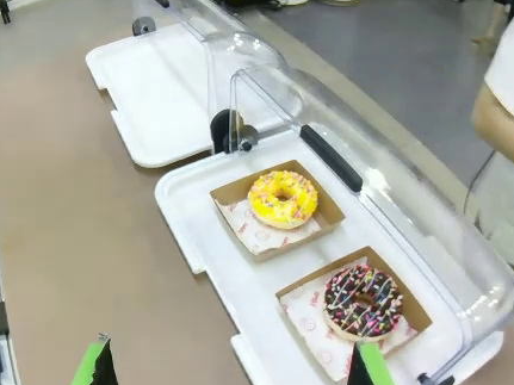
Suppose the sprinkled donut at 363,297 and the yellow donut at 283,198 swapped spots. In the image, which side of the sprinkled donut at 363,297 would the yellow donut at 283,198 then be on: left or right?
Right.

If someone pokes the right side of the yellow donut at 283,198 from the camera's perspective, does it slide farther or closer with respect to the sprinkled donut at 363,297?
Farther.

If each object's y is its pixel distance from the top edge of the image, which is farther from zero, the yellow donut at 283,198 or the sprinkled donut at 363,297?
The sprinkled donut.

